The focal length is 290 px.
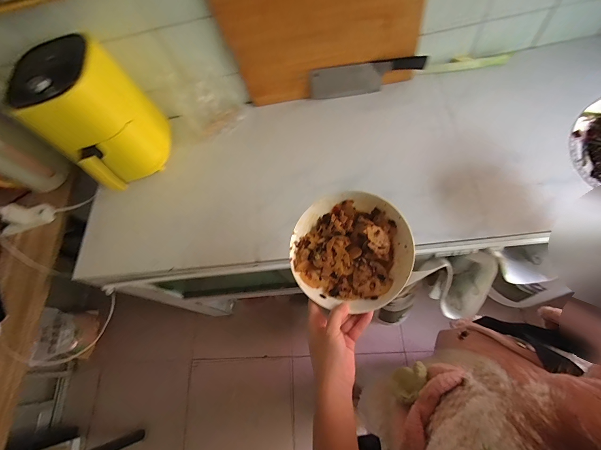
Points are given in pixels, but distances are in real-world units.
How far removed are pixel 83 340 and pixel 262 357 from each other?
900 mm

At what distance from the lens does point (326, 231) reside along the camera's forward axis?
467 mm

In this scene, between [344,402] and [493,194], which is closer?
[344,402]

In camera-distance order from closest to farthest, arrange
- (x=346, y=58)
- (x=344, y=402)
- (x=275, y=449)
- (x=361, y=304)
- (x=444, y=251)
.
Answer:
(x=344, y=402) → (x=361, y=304) → (x=444, y=251) → (x=346, y=58) → (x=275, y=449)

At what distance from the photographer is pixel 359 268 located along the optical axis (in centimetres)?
45.1

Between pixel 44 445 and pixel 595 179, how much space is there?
206.2cm

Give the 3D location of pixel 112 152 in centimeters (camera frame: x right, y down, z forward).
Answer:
(-45.3, -17.5, 70.1)

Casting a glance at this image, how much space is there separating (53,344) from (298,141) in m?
1.505

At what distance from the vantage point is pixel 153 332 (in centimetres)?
143.4

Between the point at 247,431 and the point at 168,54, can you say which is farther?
the point at 247,431

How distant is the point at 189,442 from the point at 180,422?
9.1 cm

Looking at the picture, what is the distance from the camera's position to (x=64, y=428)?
1342 millimetres

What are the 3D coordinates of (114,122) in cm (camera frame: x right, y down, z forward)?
(-42.5, -23.3, 66.5)

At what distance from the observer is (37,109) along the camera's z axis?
22.99 inches

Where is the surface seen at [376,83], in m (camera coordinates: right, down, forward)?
(0.203, -0.376, 0.777)

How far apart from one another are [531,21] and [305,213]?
2.426ft

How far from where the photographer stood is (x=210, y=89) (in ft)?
2.520

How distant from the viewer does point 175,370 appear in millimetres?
1396

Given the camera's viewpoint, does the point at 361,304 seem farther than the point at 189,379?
No

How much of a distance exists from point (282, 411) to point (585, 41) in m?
1.649

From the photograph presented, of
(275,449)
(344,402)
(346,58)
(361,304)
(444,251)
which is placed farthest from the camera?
(275,449)

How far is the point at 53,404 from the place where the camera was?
1.375 metres

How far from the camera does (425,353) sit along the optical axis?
1192 mm
